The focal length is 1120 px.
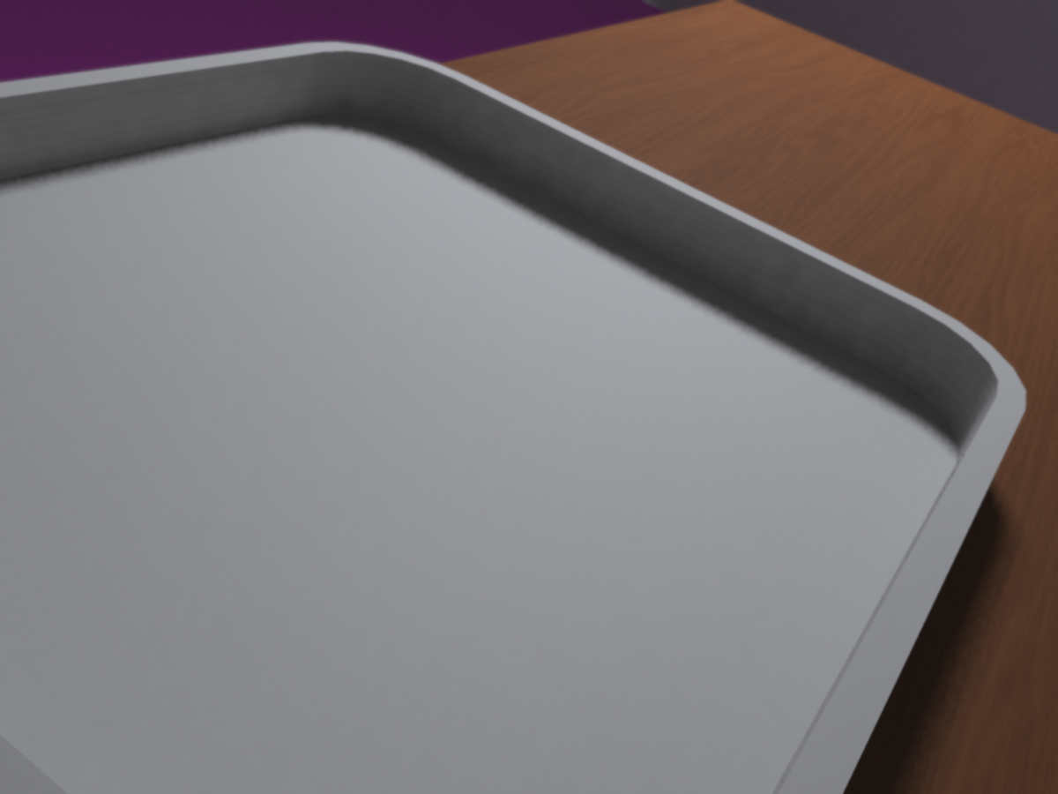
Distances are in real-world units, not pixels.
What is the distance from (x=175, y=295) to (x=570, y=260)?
0.117 metres

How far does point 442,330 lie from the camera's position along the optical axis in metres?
0.266

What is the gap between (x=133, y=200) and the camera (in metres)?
0.277

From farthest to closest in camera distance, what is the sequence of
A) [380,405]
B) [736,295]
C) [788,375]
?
[736,295]
[788,375]
[380,405]

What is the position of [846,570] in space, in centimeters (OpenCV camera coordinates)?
(6.6, 3.6, 23.2)

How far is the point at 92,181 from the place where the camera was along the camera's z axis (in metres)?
0.279

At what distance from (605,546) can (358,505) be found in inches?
1.89

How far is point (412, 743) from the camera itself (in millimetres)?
165

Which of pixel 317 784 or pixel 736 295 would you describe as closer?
pixel 317 784

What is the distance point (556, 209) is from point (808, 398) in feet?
0.340

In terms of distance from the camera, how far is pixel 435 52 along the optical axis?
3.451 meters

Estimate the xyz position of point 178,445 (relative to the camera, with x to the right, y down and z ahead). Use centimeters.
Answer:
(-6.4, 0.9, 20.5)

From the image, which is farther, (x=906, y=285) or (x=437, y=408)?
(x=906, y=285)

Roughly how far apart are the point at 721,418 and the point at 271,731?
144mm

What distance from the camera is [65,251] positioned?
0.249m

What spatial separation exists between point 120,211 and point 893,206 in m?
0.311

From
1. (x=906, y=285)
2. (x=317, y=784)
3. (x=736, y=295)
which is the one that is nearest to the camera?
(x=317, y=784)

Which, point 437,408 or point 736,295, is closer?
point 437,408

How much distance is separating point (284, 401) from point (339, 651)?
6.6 cm

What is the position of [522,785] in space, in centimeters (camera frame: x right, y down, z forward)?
(-0.1, 5.7, 16.4)

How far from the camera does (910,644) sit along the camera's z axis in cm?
18.3

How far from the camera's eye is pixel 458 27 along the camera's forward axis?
374.6 centimetres

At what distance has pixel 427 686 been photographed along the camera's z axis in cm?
17.5
